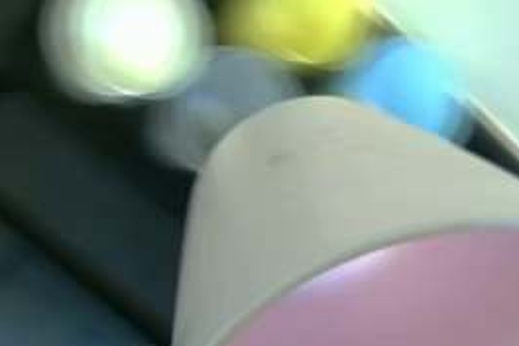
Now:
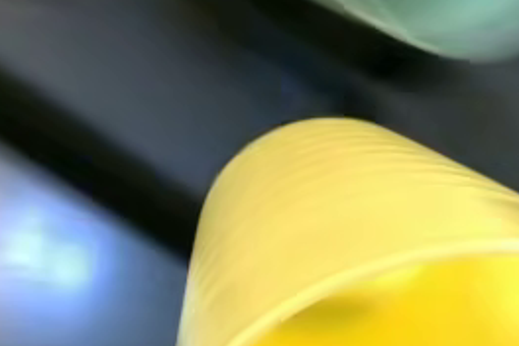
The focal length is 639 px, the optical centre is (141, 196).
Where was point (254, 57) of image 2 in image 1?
hidden
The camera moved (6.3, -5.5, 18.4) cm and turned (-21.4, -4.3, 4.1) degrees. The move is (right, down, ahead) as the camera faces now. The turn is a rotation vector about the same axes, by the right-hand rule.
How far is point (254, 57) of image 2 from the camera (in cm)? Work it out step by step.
Same point in image 1: hidden, so can't triangulate
Depth ≈ 24.8 cm
